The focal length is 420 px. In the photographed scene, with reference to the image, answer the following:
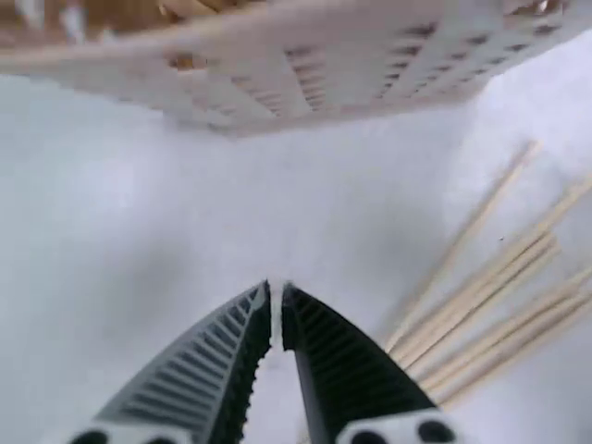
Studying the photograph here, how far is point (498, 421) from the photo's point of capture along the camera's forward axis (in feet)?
0.731

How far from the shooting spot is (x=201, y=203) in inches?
9.01

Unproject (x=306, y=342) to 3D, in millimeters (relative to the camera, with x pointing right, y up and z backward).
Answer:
(2, -30, -105)

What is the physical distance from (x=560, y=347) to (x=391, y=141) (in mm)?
137

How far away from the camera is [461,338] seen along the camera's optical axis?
8.67 inches

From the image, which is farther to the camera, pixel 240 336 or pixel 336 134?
pixel 336 134

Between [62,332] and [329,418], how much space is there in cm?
22.0

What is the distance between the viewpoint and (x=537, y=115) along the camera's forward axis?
0.680 ft

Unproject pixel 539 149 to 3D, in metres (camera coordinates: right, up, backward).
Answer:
(0.120, 0.037, -0.208)

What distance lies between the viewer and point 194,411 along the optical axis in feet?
0.266

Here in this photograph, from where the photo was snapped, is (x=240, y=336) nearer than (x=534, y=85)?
Yes

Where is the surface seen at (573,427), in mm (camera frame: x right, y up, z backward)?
(146, -108, -219)

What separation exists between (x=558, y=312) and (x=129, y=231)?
23.1 cm

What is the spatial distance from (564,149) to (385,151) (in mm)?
87

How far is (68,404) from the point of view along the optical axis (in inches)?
9.87

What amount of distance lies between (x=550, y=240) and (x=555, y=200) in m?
0.020

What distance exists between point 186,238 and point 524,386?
7.73 inches

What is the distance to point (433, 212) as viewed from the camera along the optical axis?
216 mm

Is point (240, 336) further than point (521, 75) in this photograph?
No

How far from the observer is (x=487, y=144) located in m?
0.210

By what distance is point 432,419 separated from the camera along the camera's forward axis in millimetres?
75
